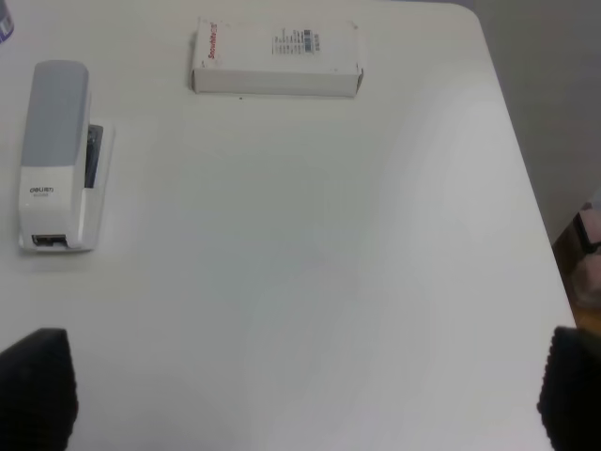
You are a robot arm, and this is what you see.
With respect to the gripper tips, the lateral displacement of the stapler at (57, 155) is 6in left.
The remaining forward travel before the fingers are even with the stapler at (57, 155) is 11in.
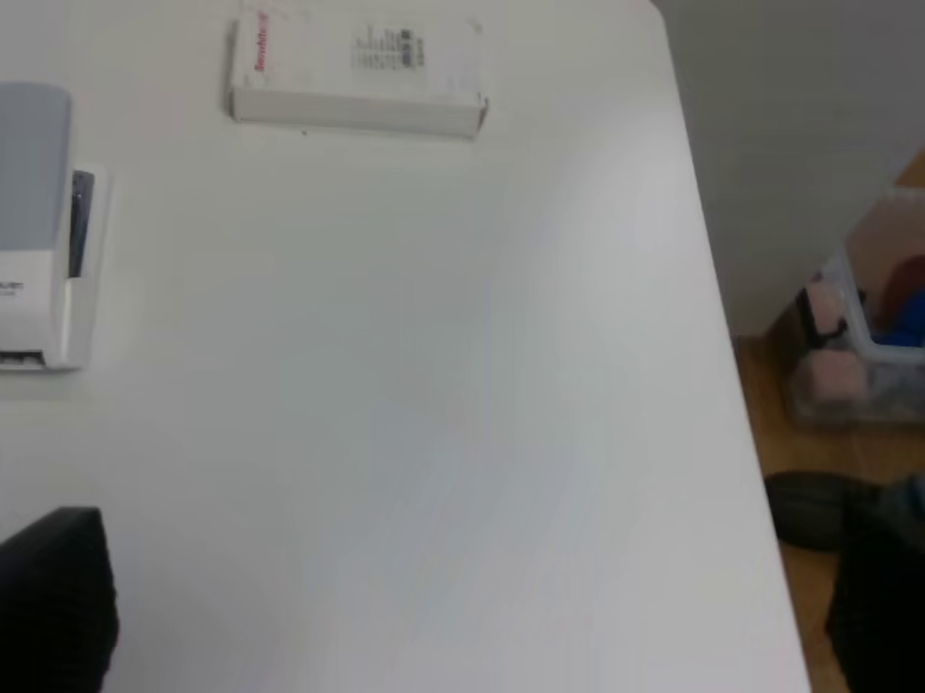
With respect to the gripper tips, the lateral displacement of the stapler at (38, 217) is 8in left.
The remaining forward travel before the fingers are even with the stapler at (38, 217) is 12in.
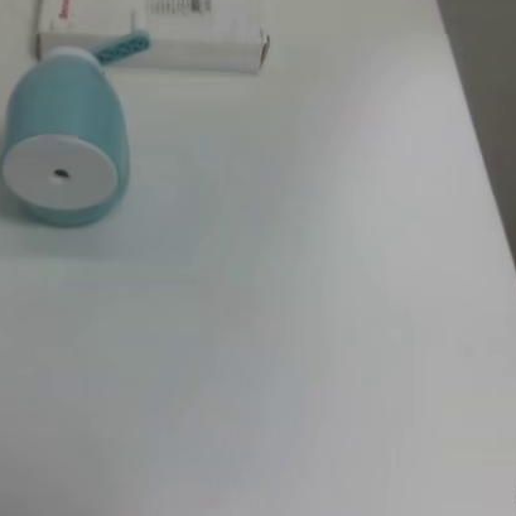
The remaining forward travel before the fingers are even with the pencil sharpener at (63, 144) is 11in.
